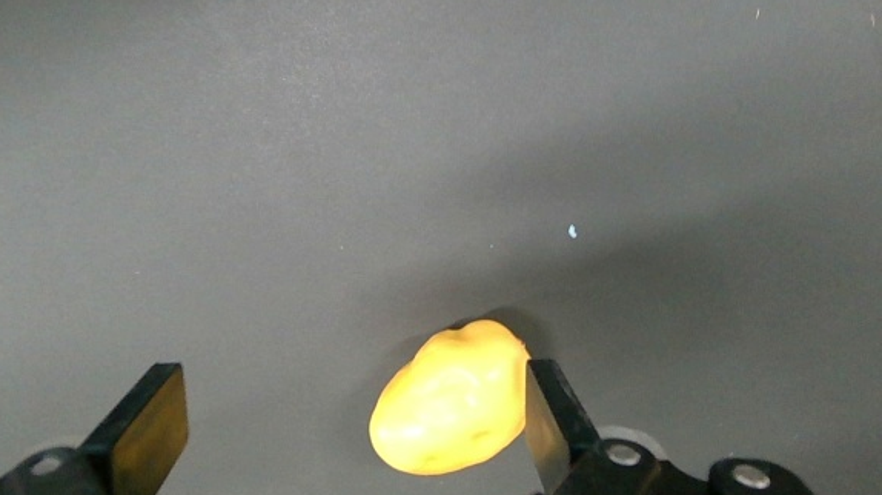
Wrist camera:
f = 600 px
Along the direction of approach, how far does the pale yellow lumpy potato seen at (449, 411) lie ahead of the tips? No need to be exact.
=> around 11 centimetres
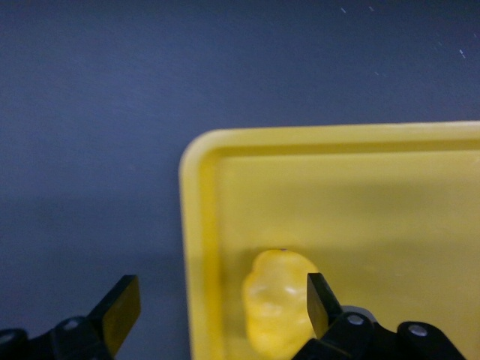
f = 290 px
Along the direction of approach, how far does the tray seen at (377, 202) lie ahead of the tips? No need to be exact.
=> around 10 centimetres
